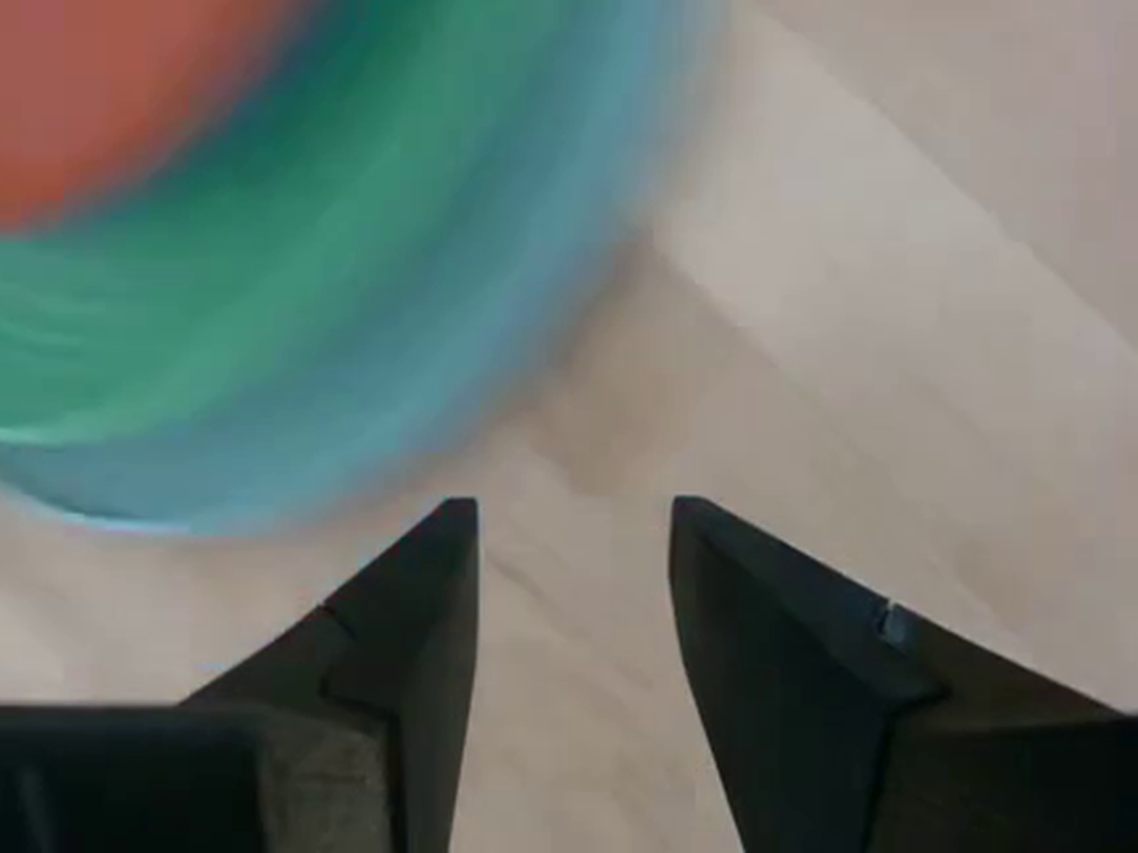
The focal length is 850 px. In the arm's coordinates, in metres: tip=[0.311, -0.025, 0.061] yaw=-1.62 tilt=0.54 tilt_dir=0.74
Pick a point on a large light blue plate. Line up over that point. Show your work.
Large light blue plate: at (235, 472)
Where the gripper would land: (675, 479)
Error right in the picture ≈ -0.095 m
Error up in the picture ≈ -0.001 m
Picture right, in the arm's axes = (cos(yaw), sin(yaw)) = (cos(-1.62), sin(-1.62)) = (-0.049, -0.999)
Picture up, in the arm's axes = (-sin(yaw), cos(yaw)) = (0.999, -0.049)
Move = error right × picture right + error up × picture up = -0.095 × (-0.049, -0.999) + (-0.001) × (0.999, -0.049) = (0.004, 0.095) m
New position = tip + move = (0.311, -0.025) + (0.004, 0.095) = (0.315, 0.070) m
Length of the move = √(0.004² + 0.095²) = 0.095 m
Lined up to begin with (within 0.02 m)? 0.095 ≥ 0.02, so no
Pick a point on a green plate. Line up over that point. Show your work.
Green plate: at (77, 335)
Where the gripper would land: (675, 479)
Error right in the picture ≈ -0.140 m
Error up in the picture ≈ 0.031 m
Picture right, in the arm's axes = (cos(yaw), sin(yaw)) = (cos(-1.62), sin(-1.62)) = (-0.049, -0.999)
Picture up, in the arm's axes = (-sin(yaw), cos(yaw)) = (0.999, -0.049)
Move = error right × picture right + error up × picture up = -0.140 × (-0.049, -0.999) + 0.031 × (0.999, -0.049) = (0.038, 0.138) m
New position = tip + move = (0.311, -0.025) + (0.038, 0.138) = (0.349, 0.113) m
Length of the move = √(0.038² + 0.138²) = 0.143 m
Lined up to begin with (within 0.02 m)? 0.143 ≥ 0.02, so no
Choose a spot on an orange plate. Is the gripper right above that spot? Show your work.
Orange plate: at (6, 46)
Where the gripper would land: (675, 479)
Error right in the picture ≈ -0.141 m
Error up in the picture ≈ 0.095 m
Picture right, in the arm's axes = (cos(yaw), sin(yaw)) = (cos(-1.62), sin(-1.62)) = (-0.049, -0.999)
Picture up, in the arm's axes = (-sin(yaw), cos(yaw)) = (0.999, -0.049)
Move = error right × picture right + error up × picture up = -0.141 × (-0.049, -0.999) + 0.095 × (0.999, -0.049) = (0.102, 0.136) m
New position = tip + move = (0.311, -0.025) + (0.102, 0.136) = (0.413, 0.111) m
Length of the move = √(0.102² + 0.136²) = 0.170 m
Lined up (within 0.02 m)? 0.170 ≥ 0.02, so no
